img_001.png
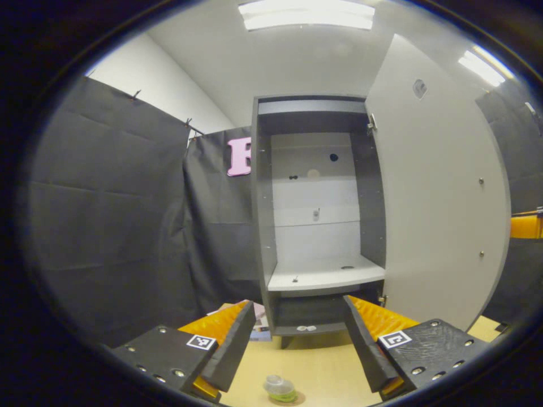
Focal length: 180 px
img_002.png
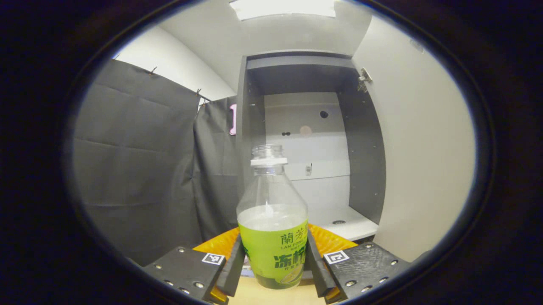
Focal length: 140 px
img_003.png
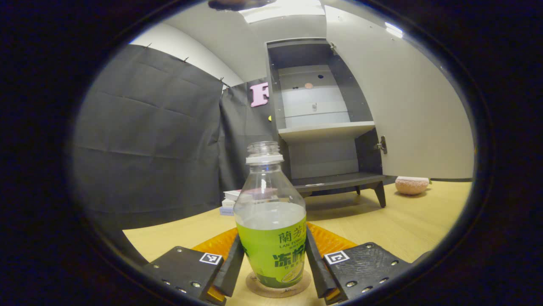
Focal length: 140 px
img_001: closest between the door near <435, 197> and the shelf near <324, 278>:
the door
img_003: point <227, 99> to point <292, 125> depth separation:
21.4 in
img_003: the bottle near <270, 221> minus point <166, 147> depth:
-24.6 in
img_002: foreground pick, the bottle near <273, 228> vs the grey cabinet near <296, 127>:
the bottle
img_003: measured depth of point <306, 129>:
15.6 in
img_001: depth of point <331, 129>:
26.4 in
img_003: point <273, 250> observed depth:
3.1 in
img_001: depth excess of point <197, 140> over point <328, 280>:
32.7 in
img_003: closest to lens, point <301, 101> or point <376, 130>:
point <376, 130>
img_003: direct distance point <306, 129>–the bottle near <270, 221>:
14.1 in
